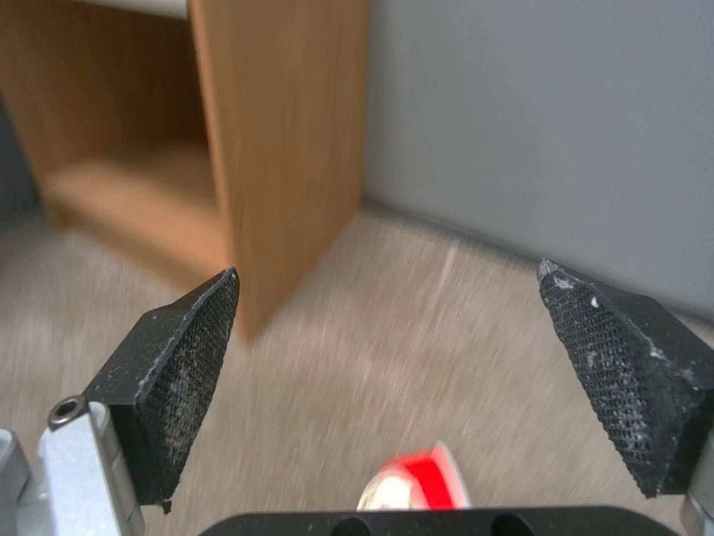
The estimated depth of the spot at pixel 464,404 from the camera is 402mm.
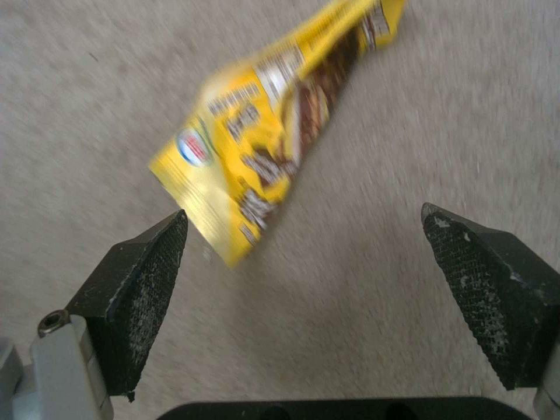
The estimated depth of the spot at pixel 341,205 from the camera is 195mm.
